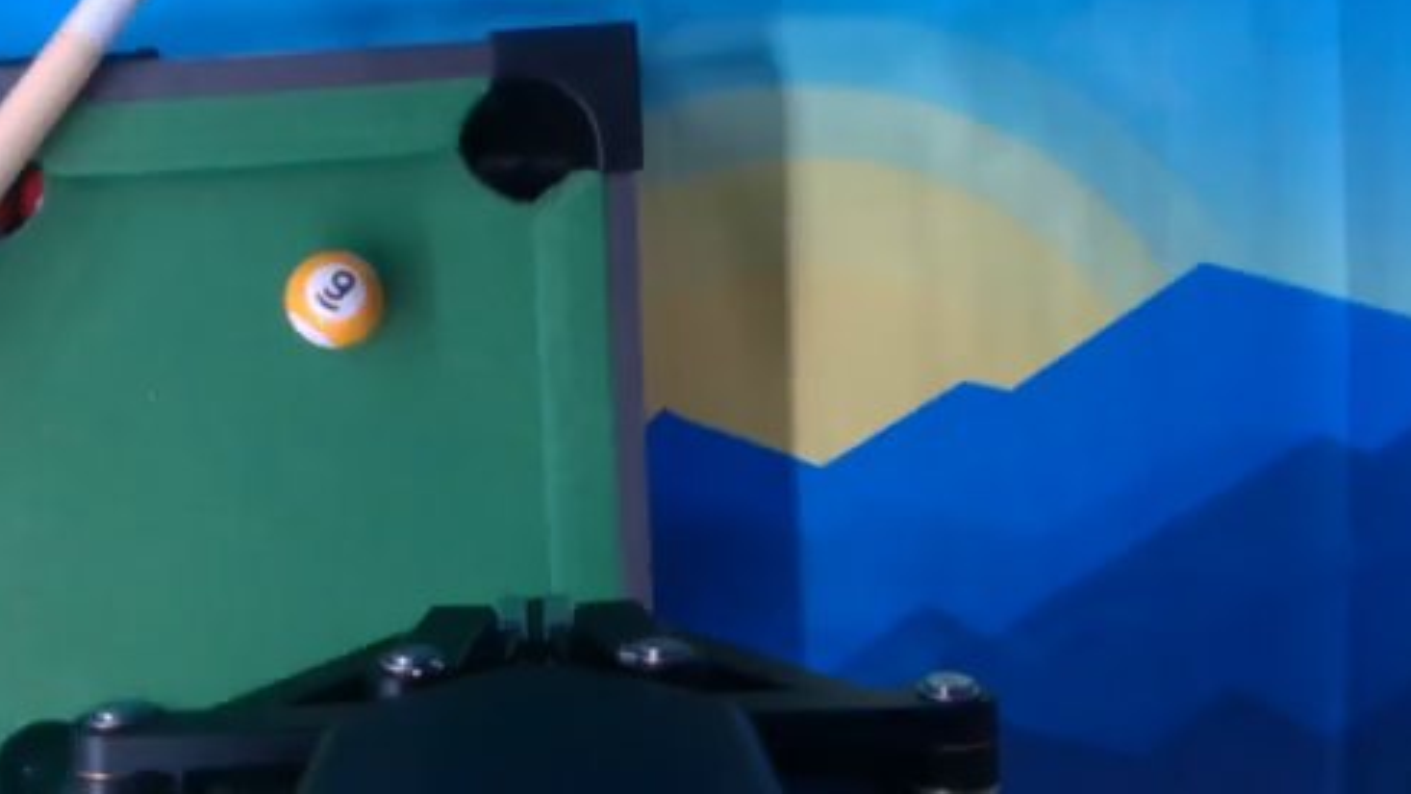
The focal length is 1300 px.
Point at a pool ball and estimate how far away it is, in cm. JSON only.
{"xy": [330, 298], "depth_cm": 33.4}
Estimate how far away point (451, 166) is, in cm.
35.5
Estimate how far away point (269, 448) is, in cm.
36.5
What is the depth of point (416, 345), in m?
0.363
